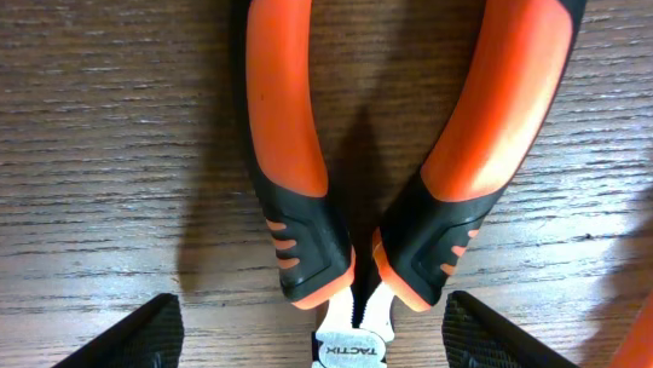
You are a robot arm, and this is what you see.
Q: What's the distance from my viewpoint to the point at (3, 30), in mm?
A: 70 mm
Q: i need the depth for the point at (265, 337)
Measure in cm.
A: 10.9 cm
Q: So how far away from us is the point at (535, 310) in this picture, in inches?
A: 4.3 in
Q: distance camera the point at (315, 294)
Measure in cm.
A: 8.1 cm
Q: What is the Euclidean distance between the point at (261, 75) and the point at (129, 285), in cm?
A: 6.9 cm
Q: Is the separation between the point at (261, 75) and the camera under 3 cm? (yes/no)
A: No
